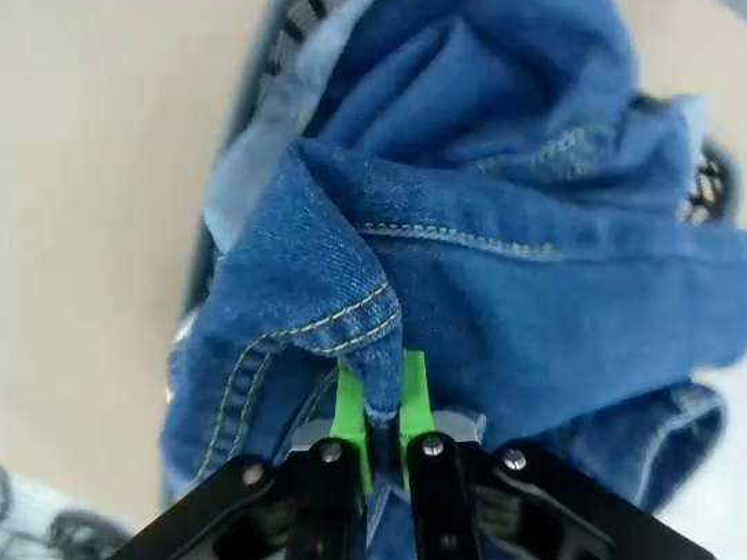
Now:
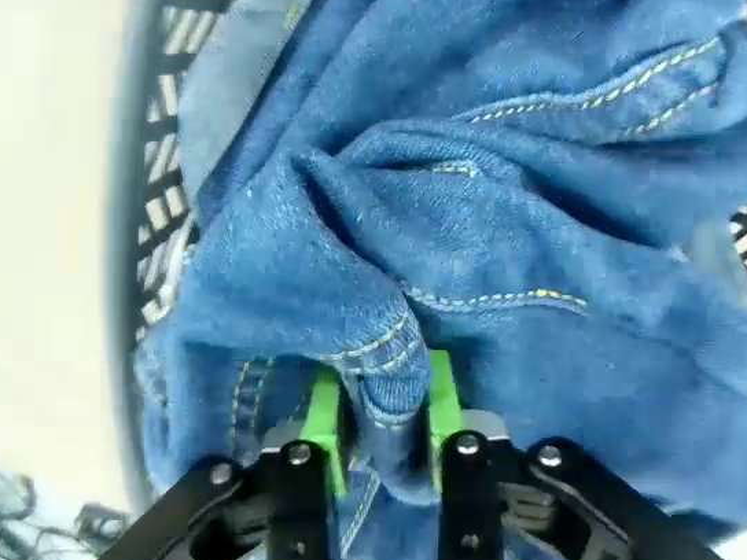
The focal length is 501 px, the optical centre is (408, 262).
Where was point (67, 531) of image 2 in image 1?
[40, 537]
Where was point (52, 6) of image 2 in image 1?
[100, 92]
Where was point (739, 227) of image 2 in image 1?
hidden
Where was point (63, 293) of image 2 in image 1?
[89, 323]
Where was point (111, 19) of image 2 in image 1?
[152, 114]
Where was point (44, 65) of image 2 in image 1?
[90, 140]
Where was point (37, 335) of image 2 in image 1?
[59, 356]
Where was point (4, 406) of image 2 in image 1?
[15, 414]
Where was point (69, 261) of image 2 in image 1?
[98, 299]
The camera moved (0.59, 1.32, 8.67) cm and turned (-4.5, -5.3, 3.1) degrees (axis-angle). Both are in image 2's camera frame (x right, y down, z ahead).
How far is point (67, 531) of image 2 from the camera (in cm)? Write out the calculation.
Match in image 1: (40, 537)
Lens distortion: too large to triangulate
Estimated depth ~ 58.0 cm
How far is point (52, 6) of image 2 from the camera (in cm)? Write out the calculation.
Match in image 1: (100, 92)
Lens distortion: too large to triangulate
Estimated depth ~ 18.6 cm
